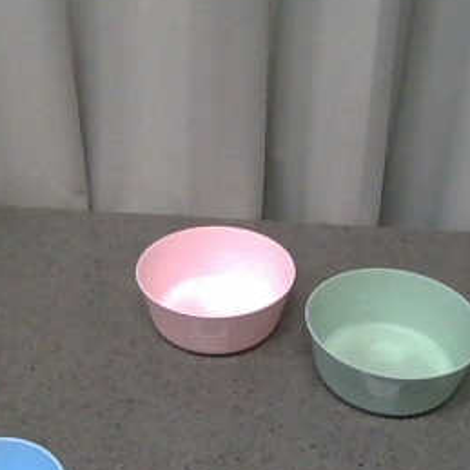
Query: Determine the physical width of the pink bowl @ x=213, y=282. In millimetres, please. Reply in plain English.
Result: To fit around the pink bowl @ x=213, y=282, the fingers should spread 112 mm.
Query: Depth estimate for the pink bowl @ x=213, y=282, please. In millimetres, please. Reply in plain English.
Result: The camera is separated from the pink bowl @ x=213, y=282 by 597 mm.
